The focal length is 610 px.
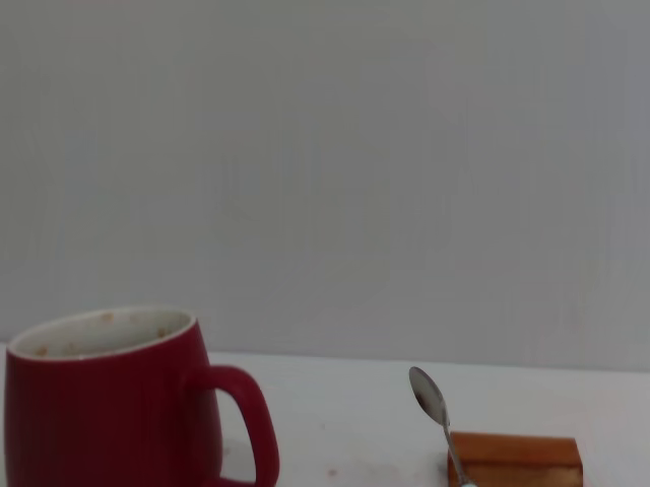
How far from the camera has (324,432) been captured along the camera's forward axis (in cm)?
36.3

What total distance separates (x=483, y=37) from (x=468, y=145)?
2.80 inches

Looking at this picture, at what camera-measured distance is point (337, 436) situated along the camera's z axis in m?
0.358

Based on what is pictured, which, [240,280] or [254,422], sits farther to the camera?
[240,280]

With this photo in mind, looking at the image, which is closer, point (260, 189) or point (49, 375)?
point (49, 375)

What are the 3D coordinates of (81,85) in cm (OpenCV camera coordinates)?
(-19.9, -12.7, 49.3)

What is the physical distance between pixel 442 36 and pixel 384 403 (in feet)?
0.811

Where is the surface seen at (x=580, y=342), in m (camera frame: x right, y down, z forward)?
(0.176, 0.069, 0.439)

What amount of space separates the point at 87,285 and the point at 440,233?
308mm

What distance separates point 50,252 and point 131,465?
0.347m

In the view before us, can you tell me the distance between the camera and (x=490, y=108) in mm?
419

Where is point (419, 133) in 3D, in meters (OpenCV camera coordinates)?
(0.062, -0.079, 0.434)

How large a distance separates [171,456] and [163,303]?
0.282 meters

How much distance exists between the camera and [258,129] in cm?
46.4

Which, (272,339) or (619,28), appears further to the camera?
(272,339)

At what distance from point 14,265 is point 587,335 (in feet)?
1.584

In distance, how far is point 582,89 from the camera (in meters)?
0.402

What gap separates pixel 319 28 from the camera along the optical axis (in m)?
0.434

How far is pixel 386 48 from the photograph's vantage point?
1.397 feet

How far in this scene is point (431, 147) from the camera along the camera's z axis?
1.426 ft

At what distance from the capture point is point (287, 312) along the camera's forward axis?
49.4 centimetres

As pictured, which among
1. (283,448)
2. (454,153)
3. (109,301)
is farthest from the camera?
(109,301)

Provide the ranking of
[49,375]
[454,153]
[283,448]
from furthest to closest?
[454,153]
[283,448]
[49,375]
